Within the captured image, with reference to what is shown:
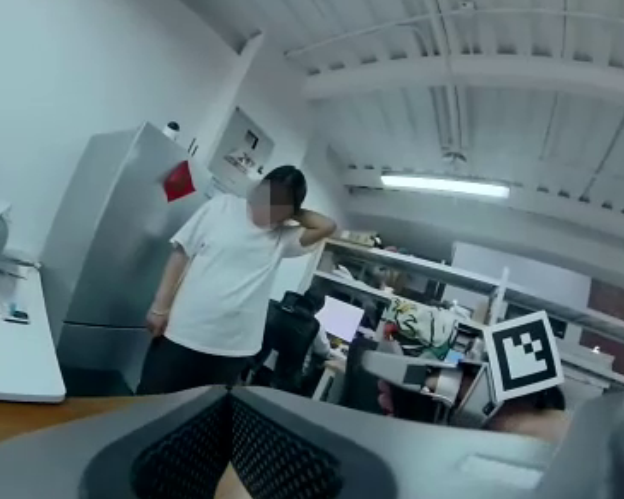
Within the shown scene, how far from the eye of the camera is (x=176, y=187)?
0.990 m

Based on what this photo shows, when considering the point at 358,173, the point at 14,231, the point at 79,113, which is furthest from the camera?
the point at 358,173

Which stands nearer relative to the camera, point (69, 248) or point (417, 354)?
point (69, 248)

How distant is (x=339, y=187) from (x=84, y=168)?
3.309 meters

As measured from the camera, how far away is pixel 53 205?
87.9 cm

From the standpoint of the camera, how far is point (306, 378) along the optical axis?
2123mm

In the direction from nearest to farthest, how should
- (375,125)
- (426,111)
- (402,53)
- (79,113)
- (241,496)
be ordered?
(241,496), (79,113), (402,53), (426,111), (375,125)

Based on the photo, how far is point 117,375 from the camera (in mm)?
845

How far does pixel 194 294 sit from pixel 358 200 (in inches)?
143.03

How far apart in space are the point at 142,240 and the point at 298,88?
2.061 meters

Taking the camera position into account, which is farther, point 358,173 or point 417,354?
point 358,173

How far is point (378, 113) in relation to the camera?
2.564m

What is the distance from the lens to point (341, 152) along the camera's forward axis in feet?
11.586

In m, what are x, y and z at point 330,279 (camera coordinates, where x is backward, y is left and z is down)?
(-3.414, -0.247, 0.380)

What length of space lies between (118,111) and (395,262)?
311.0 cm

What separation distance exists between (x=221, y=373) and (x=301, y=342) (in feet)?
3.562

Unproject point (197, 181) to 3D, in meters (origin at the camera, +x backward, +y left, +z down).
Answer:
(-1.094, 0.509, -0.323)

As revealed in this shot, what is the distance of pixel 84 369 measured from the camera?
2.374 ft

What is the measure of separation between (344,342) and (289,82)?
257.0cm

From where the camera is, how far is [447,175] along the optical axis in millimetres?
2446

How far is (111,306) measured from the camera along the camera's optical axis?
810 millimetres

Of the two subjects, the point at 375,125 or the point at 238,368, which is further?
the point at 375,125

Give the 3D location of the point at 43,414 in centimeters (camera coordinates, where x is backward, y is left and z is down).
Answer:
(-23.4, 43.5, 29.4)
